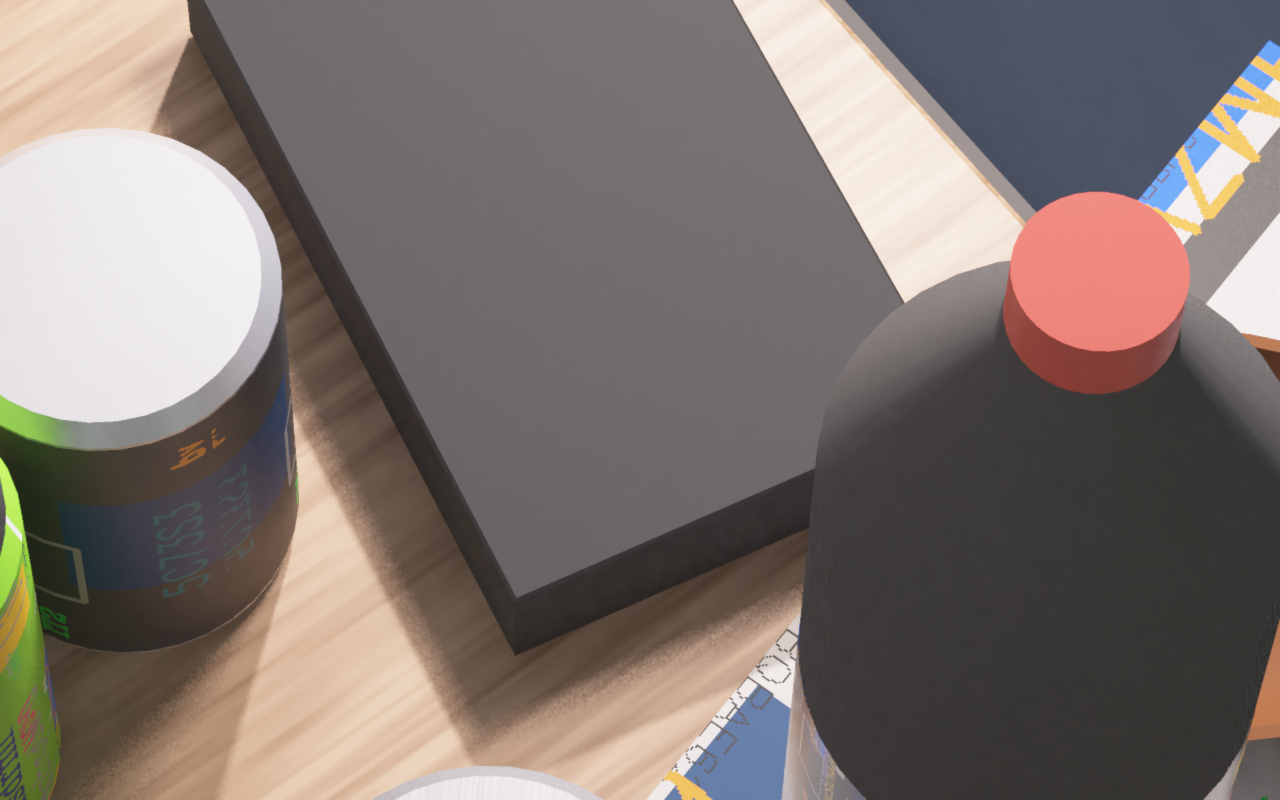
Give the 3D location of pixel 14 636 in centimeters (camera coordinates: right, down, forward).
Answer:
(-12.6, 4.7, 119.9)

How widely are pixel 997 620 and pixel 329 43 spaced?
0.35m

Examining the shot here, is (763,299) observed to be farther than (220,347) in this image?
Yes

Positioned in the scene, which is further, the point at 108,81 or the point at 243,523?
the point at 108,81

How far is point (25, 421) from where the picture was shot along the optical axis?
1206 millimetres

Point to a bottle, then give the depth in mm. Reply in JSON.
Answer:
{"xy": [1042, 533], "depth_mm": 1026}

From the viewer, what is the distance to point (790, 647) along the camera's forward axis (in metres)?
1.30

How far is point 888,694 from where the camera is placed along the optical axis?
107.4 cm

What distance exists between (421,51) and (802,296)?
0.10 meters

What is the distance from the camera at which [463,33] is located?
1338mm

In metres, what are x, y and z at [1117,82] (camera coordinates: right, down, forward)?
(0.175, -0.116, 2.191)

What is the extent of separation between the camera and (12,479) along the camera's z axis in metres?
1.23

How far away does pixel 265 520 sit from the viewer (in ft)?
4.19

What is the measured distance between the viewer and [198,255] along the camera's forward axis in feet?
4.01

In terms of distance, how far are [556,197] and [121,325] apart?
5.52 inches

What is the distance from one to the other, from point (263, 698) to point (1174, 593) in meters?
0.31

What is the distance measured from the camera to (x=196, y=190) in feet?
4.03
